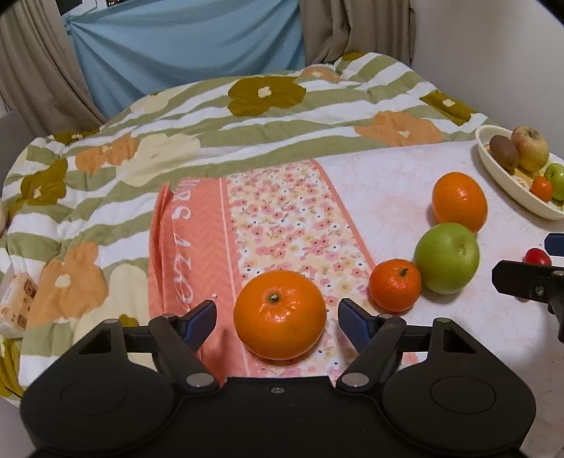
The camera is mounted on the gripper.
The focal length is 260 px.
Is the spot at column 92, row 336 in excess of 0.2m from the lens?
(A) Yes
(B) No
B
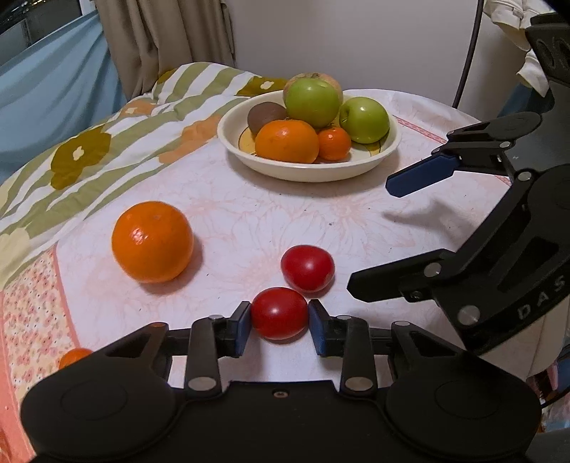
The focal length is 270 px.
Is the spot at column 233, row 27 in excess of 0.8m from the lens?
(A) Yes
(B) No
A
